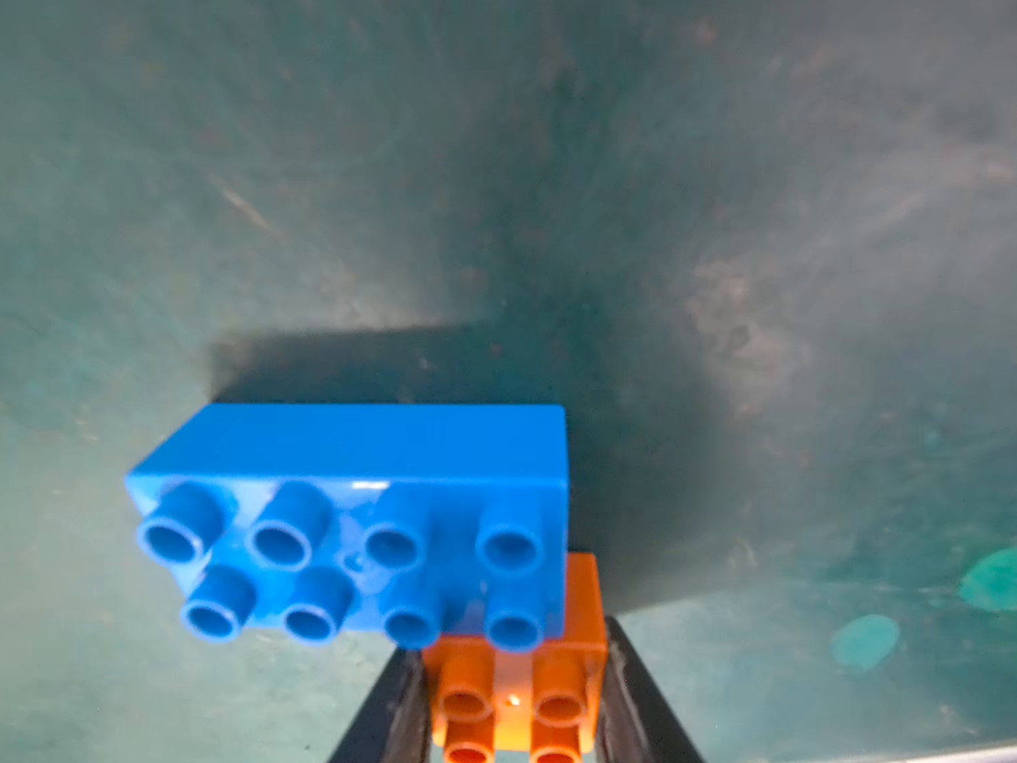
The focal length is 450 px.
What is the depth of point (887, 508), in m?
0.085
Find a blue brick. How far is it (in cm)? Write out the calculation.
Position in the image: (328, 519)
Opposite edges: (139, 527), (566, 528)
Apparent span = √((566 - 139)² + (528 - 527)²) = 427 px
Actual span ≈ 6.1 cm
Distance = focal length × actual span / apparent span = 450 × 6.1 / 427 = 6.4 cm
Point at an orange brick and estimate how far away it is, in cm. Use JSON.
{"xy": [535, 693], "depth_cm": 7.7}
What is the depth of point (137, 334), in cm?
7.8
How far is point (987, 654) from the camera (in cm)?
10.2
